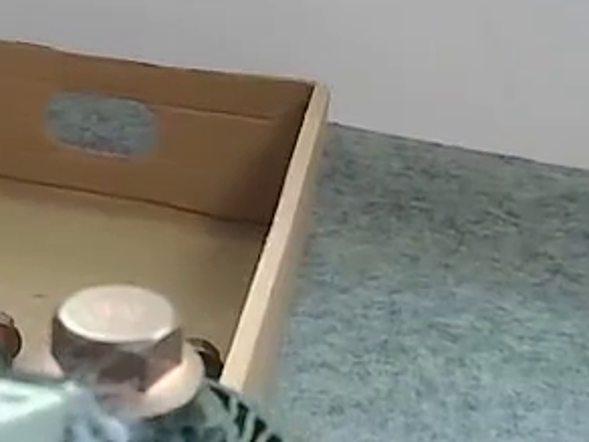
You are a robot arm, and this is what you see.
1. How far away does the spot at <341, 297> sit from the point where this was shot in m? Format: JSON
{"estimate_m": 0.353}
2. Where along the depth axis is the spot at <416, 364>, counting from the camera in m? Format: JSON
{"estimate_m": 0.325}
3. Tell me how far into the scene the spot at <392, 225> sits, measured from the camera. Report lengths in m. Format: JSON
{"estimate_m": 0.399}
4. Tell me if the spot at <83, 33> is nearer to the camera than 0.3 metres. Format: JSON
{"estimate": false}
